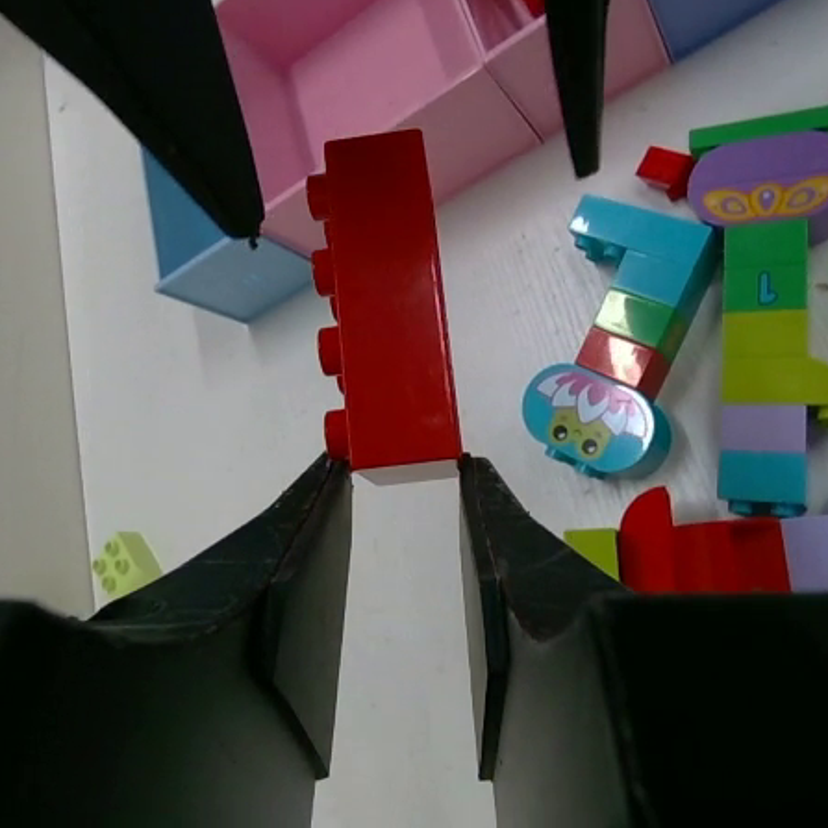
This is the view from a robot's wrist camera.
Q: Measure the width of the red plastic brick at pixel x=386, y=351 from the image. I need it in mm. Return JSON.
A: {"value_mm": 20}
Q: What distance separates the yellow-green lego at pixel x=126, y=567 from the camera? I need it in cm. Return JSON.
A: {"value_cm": 46.6}
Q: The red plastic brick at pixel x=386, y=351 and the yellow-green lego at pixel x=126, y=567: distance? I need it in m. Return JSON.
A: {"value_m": 0.406}
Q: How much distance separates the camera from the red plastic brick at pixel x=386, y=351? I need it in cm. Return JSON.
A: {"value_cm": 12.8}
